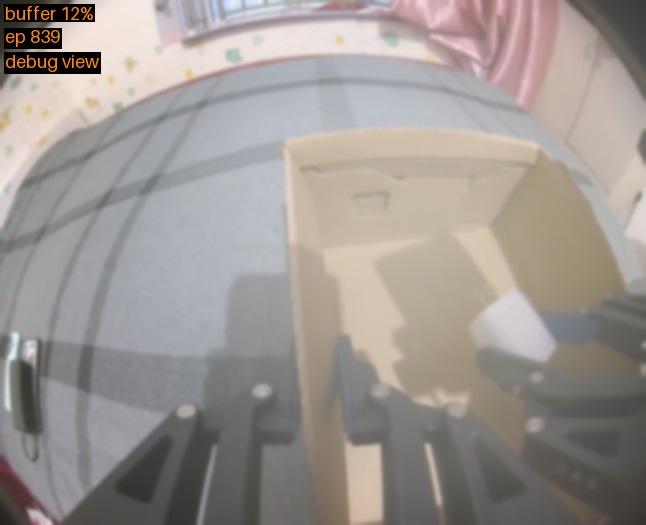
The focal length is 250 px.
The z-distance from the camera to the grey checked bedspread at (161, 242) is 24.6 centimetres.
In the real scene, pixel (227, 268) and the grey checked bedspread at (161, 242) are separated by 10.6 centimetres, point to point.
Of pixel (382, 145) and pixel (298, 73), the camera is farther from pixel (298, 73).
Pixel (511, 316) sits 11.1 centimetres from the camera.
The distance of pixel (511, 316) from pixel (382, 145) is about 12.9 centimetres.
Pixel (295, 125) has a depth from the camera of 33.8 centimetres.
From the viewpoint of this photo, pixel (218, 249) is 23.4 centimetres away.
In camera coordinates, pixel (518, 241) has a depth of 18.9 centimetres.
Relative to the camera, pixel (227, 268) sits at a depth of 22.3 centimetres.
